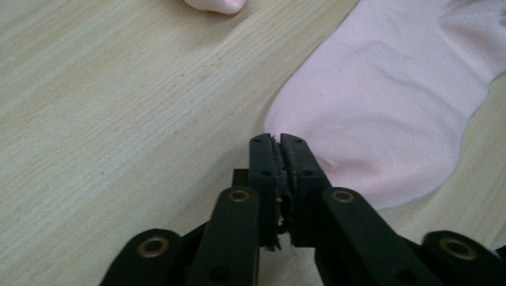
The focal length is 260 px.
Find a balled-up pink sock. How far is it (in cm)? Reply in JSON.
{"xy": [380, 99], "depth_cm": 12.1}
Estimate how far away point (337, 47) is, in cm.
13.1
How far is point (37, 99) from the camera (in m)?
0.11
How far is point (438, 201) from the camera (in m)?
0.12
